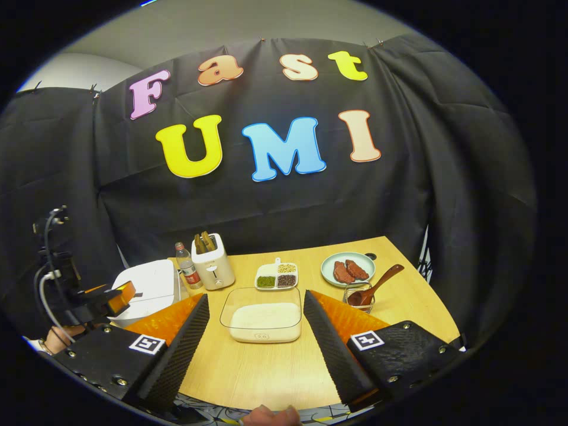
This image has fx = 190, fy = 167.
Input: Say how far the toaster at (213,267) is from the bottle at (186,273). A rough figure will do.
Output: Around 13 cm.
Input: How far does the wooden spoon at (383,281) lie from the point of view of this shot? A rough figure will do.
Output: 38 cm.
Input: Report the depth value at the toaster at (213,267). A rough figure will do.
Output: Somewhere near 59 cm.
Input: Find the depth of the bottle at (186,273). A rough figure will do.
Output: The camera is 60 cm from the bottle at (186,273).
Input: For the log: distance between the wooden spoon at (383,281) and pixel (413,212)? A rough figure will do.
Output: It comes to 70 cm.
Input: What is the depth value of pixel (413,212)? A rough figure will do.
Output: Looks like 86 cm.
Input: Quick one: depth of pixel (167,185)? A rough figure will do.
Output: Pixel (167,185) sits about 77 cm away.
